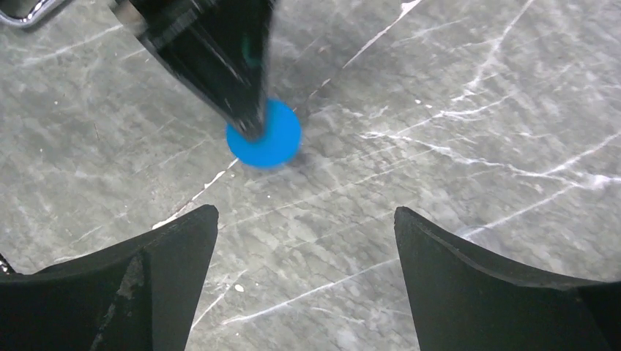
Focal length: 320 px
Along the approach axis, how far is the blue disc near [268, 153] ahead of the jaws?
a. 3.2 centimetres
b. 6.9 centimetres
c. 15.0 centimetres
b. 6.9 centimetres
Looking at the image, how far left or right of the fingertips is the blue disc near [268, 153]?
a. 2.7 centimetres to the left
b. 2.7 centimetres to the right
a. 2.7 centimetres to the left
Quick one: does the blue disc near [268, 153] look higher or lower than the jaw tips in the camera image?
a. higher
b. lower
a. higher
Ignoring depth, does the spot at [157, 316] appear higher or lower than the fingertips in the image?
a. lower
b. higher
a. lower
